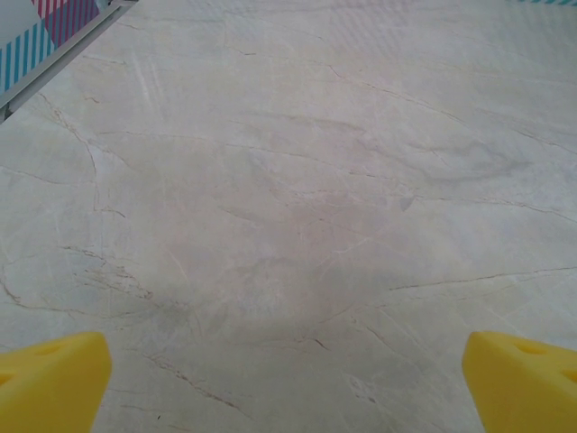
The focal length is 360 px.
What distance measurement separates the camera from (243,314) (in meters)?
0.15

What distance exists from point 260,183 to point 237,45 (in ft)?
0.50

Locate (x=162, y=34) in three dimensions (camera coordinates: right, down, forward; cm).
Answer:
(-10.2, -15.5, 29.7)

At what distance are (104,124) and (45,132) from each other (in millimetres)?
36

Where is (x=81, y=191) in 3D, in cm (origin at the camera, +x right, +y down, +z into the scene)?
(-11.0, -1.4, 19.1)

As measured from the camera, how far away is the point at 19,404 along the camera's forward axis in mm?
64

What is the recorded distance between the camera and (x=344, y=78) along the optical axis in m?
0.26

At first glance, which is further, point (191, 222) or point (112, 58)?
point (112, 58)

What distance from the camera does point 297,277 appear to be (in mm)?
160

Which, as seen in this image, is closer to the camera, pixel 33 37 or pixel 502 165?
pixel 502 165

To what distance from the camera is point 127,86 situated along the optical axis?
25.1cm

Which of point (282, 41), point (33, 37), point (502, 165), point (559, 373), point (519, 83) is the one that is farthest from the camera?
point (33, 37)

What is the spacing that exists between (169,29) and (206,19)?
0.114ft

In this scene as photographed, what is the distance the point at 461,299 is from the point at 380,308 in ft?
0.12

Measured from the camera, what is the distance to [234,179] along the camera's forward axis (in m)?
0.20

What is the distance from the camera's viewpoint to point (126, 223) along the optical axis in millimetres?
178

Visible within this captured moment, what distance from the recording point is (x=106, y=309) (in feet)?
0.49
